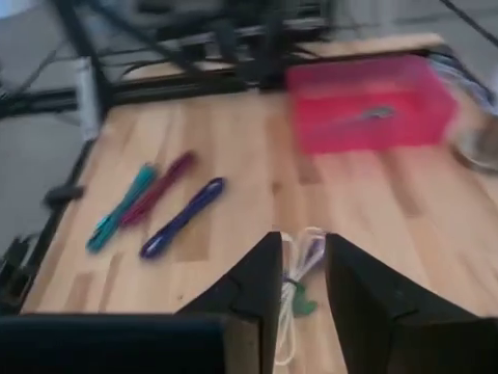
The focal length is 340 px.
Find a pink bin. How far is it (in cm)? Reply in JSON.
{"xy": [371, 104], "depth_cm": 62.9}
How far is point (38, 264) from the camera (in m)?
0.440
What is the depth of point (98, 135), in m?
0.626
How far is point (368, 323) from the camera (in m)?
0.070
